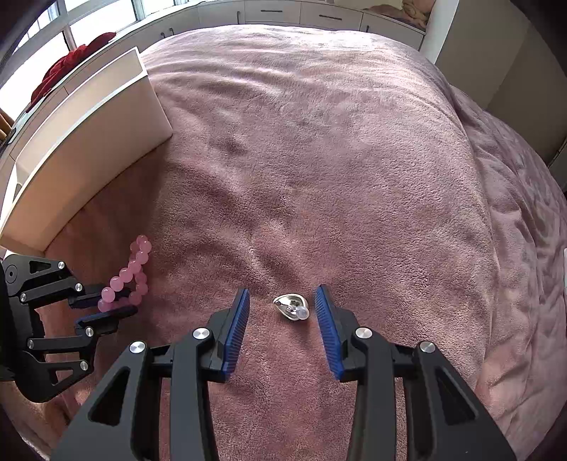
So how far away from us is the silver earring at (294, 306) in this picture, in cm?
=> ~14.8 cm
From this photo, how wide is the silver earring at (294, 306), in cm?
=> ~2.3 cm
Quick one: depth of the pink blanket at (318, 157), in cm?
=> ~19.7 cm
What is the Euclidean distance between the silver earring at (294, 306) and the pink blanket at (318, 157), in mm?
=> ~136 mm
